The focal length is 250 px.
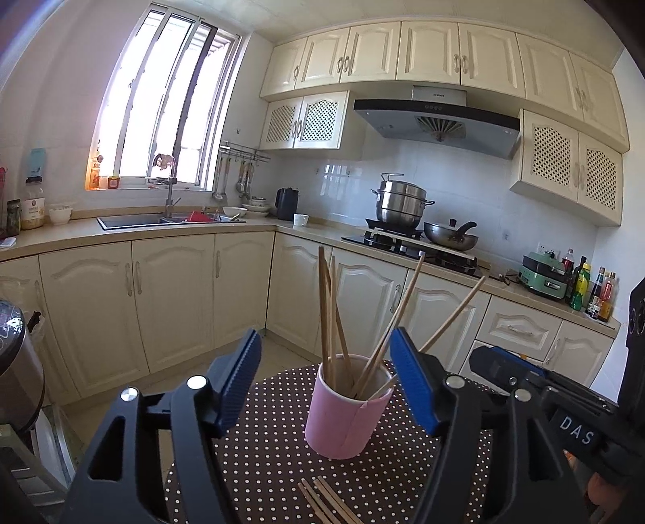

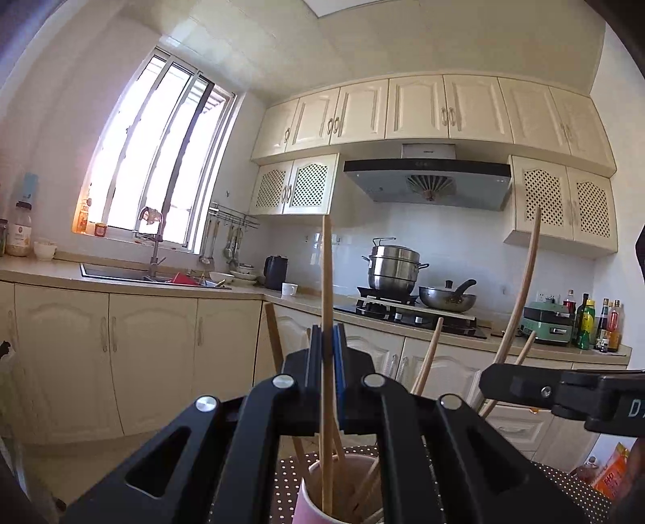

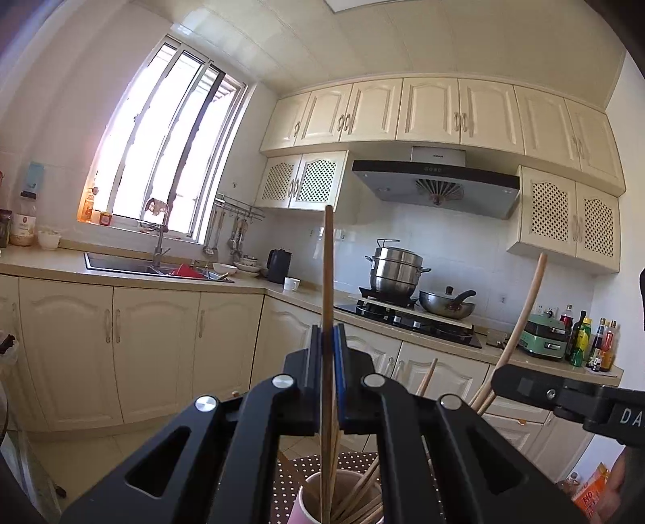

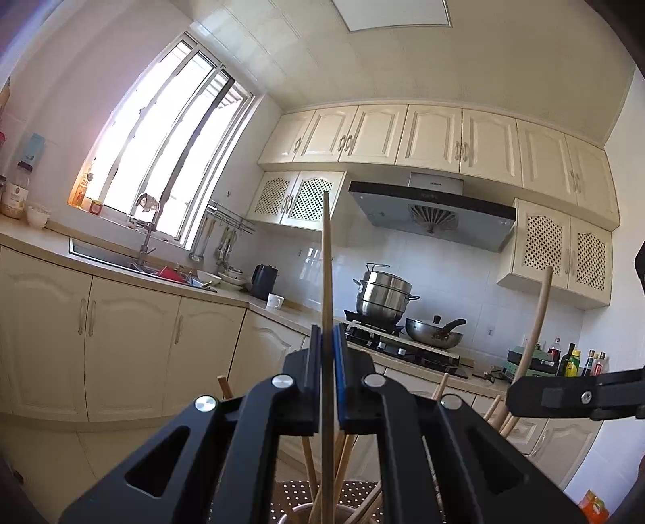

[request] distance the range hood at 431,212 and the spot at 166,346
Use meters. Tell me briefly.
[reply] Close to 1.46 meters.
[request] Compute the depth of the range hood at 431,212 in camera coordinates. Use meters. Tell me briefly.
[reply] 1.20 meters from the camera.
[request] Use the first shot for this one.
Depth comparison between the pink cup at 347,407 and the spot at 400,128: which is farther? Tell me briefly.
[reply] Looks like the spot at 400,128.
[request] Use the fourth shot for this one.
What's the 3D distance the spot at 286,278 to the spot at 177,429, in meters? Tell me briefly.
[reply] Around 1.98 meters, point to point.
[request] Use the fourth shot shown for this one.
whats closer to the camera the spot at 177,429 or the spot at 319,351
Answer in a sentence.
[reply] It's the spot at 177,429.
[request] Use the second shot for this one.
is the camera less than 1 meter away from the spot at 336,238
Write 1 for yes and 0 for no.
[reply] 0
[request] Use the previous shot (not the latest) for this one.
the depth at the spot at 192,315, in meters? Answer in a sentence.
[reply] The depth is 1.01 meters.
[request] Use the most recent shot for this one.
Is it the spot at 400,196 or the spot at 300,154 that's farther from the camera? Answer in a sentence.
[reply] The spot at 300,154 is more distant.
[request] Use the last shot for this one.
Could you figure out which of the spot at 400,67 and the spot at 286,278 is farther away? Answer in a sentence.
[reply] The spot at 286,278 sits farther back.
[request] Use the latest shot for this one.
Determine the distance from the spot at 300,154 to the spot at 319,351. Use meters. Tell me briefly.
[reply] Best guess: 1.80 meters.
